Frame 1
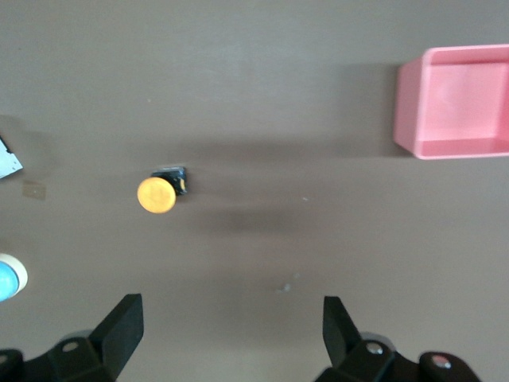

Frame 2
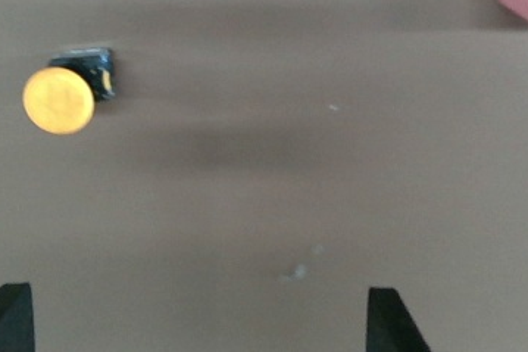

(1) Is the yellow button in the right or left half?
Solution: Left
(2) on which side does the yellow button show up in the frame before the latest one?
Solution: Left
